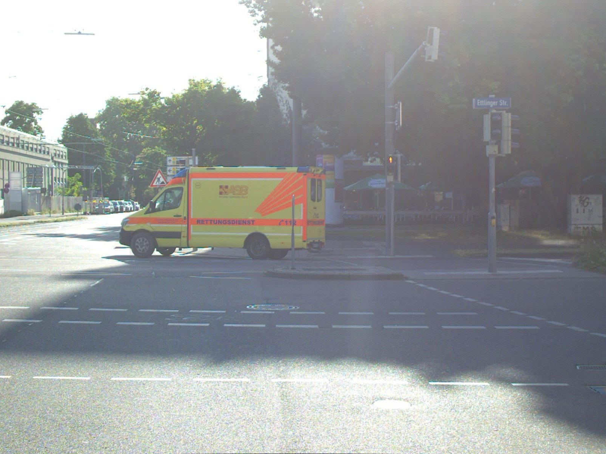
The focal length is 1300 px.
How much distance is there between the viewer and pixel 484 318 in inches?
699

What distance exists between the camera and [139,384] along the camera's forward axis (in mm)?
11162

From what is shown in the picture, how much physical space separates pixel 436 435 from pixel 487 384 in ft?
8.81

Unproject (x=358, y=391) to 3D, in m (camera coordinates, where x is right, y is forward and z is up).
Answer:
(0.47, 10.92, -1.37)

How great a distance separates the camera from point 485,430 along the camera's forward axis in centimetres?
925

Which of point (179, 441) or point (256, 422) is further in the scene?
point (256, 422)

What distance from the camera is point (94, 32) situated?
5566 cm

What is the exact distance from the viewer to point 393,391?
434 inches

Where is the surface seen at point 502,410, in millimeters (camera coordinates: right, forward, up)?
(1552, 10110, -1419)

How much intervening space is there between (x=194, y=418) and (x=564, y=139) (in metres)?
38.3

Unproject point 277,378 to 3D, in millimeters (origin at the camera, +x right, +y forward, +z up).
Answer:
(-226, 11613, -1347)

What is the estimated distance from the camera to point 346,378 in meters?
11.8

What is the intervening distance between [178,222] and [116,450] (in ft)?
101

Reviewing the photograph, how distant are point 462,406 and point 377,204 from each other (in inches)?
2652

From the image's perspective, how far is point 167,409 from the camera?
979 centimetres

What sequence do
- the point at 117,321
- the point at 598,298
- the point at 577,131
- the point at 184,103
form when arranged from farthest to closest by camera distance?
the point at 184,103
the point at 577,131
the point at 598,298
the point at 117,321

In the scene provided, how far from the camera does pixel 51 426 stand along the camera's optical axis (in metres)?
9.02

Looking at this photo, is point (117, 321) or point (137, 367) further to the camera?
point (117, 321)

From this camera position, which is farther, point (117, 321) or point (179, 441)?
point (117, 321)

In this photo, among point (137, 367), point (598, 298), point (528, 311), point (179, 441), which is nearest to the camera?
point (179, 441)

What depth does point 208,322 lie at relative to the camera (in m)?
16.9

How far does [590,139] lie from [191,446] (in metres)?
39.8

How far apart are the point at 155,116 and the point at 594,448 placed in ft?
234
